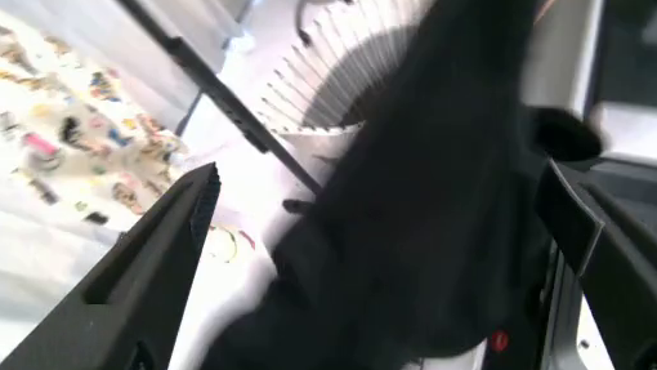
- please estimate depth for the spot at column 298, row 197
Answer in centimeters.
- 133.6 cm
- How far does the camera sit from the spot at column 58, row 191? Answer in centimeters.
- 41.3 cm
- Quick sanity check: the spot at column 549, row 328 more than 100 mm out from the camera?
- Yes
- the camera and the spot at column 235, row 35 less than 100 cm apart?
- No
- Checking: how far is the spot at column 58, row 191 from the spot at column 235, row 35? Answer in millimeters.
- 1480 mm
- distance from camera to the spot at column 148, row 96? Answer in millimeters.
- 1478 mm
